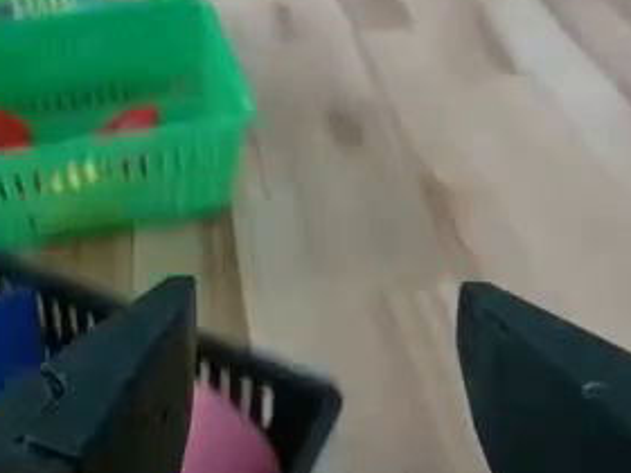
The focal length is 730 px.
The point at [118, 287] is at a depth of 30.0 cm.
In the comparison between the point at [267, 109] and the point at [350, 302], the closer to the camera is the point at [350, 302].
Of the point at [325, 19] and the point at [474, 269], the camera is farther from the point at [325, 19].
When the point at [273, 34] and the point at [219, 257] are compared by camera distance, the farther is the point at [273, 34].
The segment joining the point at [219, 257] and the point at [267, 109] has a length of 11.1 cm.
